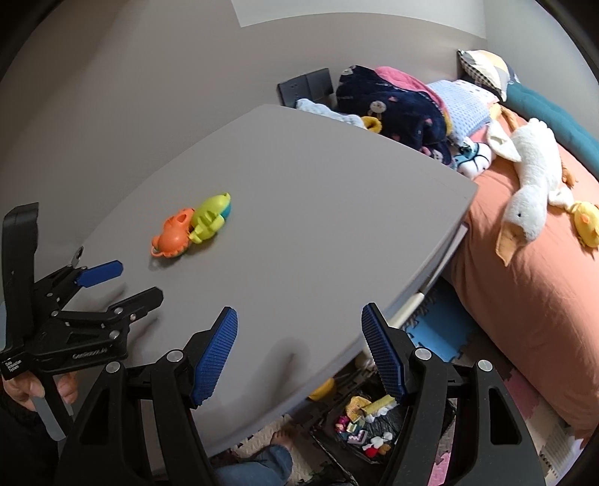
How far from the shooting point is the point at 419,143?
40.4 centimetres

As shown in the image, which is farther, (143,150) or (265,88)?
(265,88)

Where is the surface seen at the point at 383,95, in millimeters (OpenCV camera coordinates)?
(196, -363, 418)

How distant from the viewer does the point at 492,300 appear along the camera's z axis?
1.807ft

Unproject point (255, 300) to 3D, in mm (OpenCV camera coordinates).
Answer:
(-39, 44, 201)

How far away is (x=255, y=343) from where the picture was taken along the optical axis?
17.9cm

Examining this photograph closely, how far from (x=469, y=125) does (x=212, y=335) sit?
2.836ft

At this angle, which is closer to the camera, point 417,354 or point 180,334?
point 417,354

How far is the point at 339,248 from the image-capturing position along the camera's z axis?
21.1 centimetres

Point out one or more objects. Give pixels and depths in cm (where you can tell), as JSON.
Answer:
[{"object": "white plush goose", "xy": [532, 198]}, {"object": "teal bolster", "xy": [554, 108]}, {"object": "bed", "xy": [524, 292]}, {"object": "navy blanket", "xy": [393, 108], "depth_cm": 40.2}, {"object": "black trash bag", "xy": [383, 425], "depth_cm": 60.6}, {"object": "yellow plush duck", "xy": [586, 221]}]

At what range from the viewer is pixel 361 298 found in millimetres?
181

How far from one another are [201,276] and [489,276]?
752mm

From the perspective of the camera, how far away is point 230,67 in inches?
14.33

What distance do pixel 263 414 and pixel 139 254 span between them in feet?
0.90

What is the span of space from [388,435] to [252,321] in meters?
0.79

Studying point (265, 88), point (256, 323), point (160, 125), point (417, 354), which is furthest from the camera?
point (265, 88)

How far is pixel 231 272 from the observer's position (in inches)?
8.78

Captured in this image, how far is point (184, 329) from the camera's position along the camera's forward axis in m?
0.20
